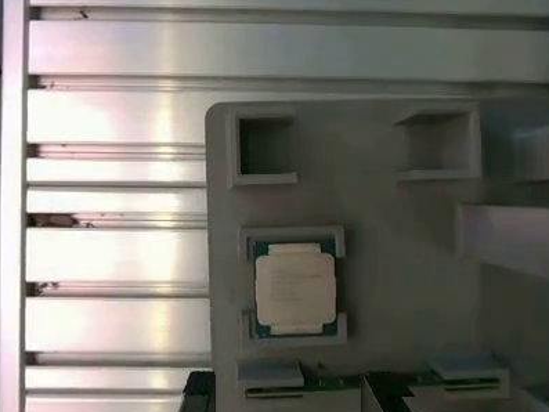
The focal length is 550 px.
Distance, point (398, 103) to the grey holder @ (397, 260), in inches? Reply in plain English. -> Looks like 4 in.
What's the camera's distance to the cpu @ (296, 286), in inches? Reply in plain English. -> The cpu @ (296, 286) sits about 12 in away.
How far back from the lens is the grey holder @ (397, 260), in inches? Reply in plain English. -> Somewhere near 12 in.
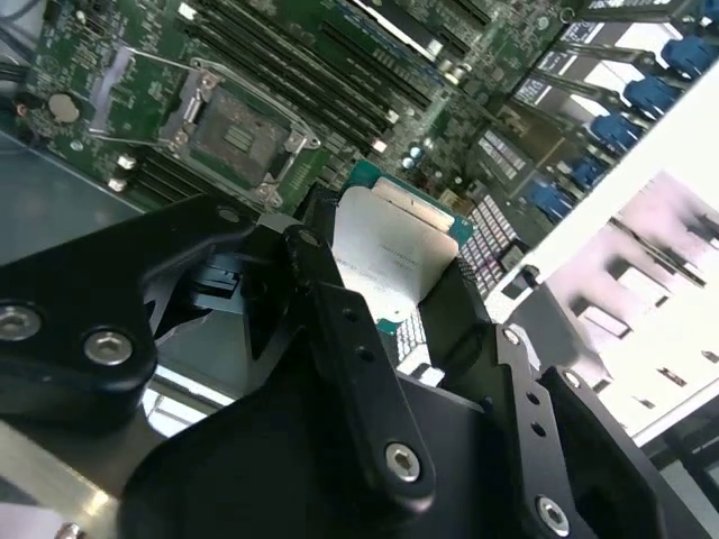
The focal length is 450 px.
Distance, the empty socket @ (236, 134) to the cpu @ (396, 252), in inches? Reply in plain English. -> Looks like 9 in.
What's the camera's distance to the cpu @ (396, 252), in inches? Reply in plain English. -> The cpu @ (396, 252) sits about 6 in away.
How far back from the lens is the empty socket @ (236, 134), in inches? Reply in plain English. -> Somewhere near 13 in.
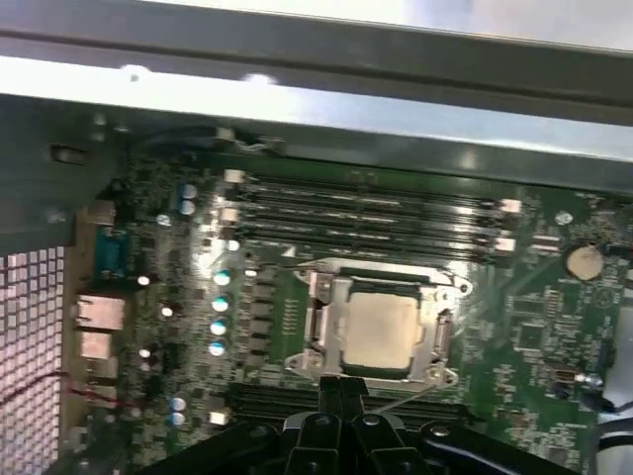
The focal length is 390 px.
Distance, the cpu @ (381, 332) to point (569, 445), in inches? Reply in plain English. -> Looks like 6 in.
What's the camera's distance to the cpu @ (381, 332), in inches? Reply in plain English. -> The cpu @ (381, 332) sits about 9 in away.
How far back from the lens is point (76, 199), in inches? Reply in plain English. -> Somewhere near 6 in.
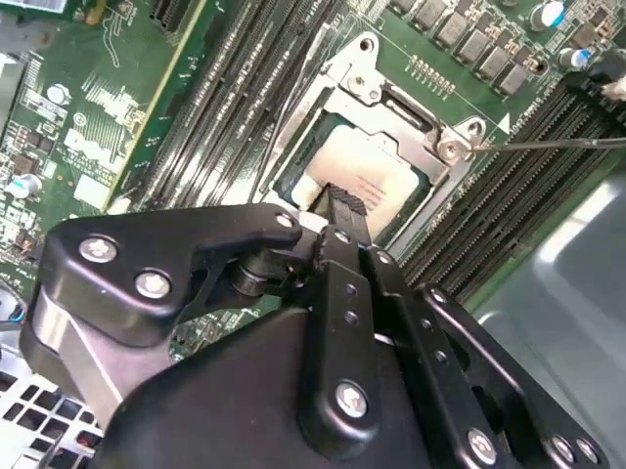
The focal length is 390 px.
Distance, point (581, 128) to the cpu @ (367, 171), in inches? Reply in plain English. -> Looks like 4 in.
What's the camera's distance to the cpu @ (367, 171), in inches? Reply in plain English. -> The cpu @ (367, 171) sits about 6 in away.
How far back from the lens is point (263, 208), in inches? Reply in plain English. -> Somewhere near 5 in.
